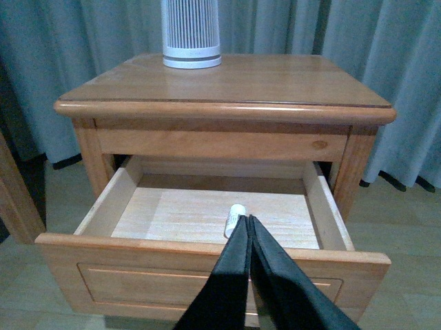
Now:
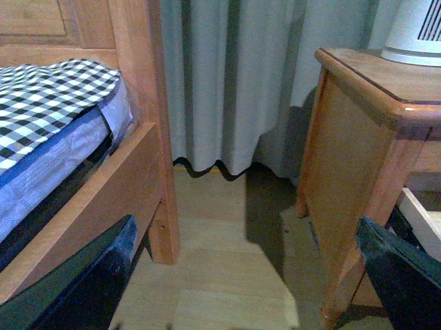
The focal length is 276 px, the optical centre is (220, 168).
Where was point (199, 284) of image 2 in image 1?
hidden
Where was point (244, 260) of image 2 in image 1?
hidden
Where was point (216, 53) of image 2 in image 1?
hidden
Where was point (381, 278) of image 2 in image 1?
on the gripper
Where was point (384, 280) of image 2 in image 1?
on the gripper
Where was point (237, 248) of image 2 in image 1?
hidden
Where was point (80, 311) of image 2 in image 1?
on the gripper
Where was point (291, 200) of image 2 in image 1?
hidden
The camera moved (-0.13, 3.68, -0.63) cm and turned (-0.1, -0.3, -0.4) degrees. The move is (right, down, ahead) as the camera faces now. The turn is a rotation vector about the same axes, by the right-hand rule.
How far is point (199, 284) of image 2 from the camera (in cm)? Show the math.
Same point in image 1: hidden, so can't triangulate
Depth ≈ 65.1 cm
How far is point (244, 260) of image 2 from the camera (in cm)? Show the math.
Same point in image 1: hidden, so can't triangulate
Depth ≈ 71.3 cm
